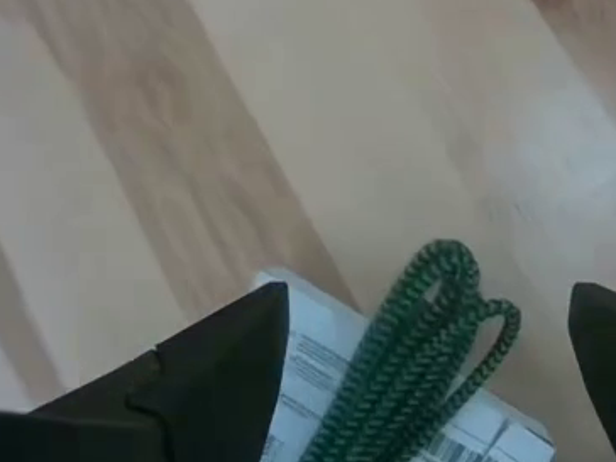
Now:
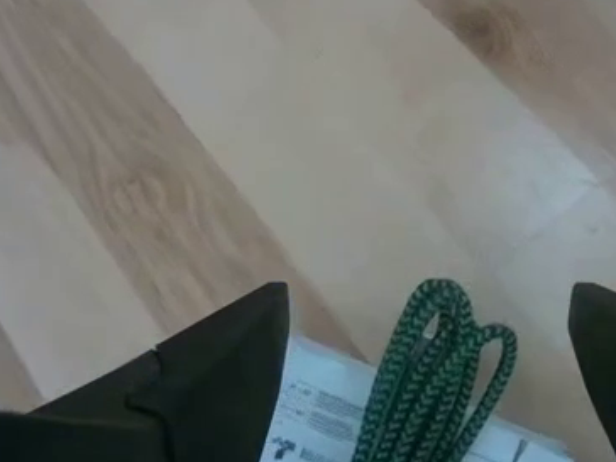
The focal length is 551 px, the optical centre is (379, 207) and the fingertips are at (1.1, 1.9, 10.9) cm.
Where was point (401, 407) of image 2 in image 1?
[387, 369]
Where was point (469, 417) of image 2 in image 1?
[456, 388]
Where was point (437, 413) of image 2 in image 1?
[423, 381]
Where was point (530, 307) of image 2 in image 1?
[539, 280]
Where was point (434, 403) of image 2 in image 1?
[422, 371]
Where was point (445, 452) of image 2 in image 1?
[425, 420]
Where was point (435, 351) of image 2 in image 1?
[432, 317]
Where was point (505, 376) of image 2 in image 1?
[501, 354]
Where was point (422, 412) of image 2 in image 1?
[408, 378]
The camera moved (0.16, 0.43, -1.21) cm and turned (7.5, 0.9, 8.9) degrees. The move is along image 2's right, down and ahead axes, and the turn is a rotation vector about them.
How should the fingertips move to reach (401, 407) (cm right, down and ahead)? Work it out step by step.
In image 1: (387, 369)
Lens distortion: small
With the camera's turn undone = (387, 369) rotated by (-7.5, -0.9, -8.9) degrees = (411, 448)
Parallax in y = 448 - 407 = 41 px
Pixels from centre = 448 - 207 = 241 px
Depth = (focal length × move down - pixels from centre × move ahead) / parallax = (551 × 0.43 - 241 × (-1.21)) / 41 = (236.93 - (-291.61)) / 41 = 528.54 / 41 = 12.9 cm
Right of the camera = (x - centre x) × depth / focal length = (401 - 379) × 12.9 / 551 = 0.5 cm
Down from the camera = (y - centre y) × depth / focal length = (407 - 207) × 12.9 / 551 = 4.7 cm
From the fingertips = (right, down, depth) - fingertips = (0.5, 4.7, 12.9) - (1.1, 1.9, 10.9) = (-0.6, 2.8, 2.0) cm
Between the fingers? no
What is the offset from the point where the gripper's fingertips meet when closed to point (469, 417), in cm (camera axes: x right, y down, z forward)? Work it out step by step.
In image 1: (456, 388)
Lens distortion: small
With the camera's turn undone = (456, 388) rotated by (-7.5, -0.9, -8.9) degrees = (485, 457)
Parallax in y = 457 - 417 = 40 px
Pixels from centre = 457 - 207 = 250 px
Depth = (focal length × move down - pixels from centre × move ahead) / parallax = (551 × 0.43 - 250 × (-1.21)) / 40 = (236.93 - (-302.5)) / 40 = 539.43 / 40 = 13.5 cm
Right of the camera = (x - centre x) × depth / focal length = (469 - 379) × 13.5 / 551 = 2.2 cm
Down from the camera = (y - centre y) × depth / focal length = (417 - 207) × 13.5 / 551 = 5.1 cm
From the fingertips = (right, down, depth) - fingertips = (2.2, 5.1, 13.5) - (1.1, 1.9, 10.9) = (1.1, 3.2, 2.6) cm
Between the fingers? no
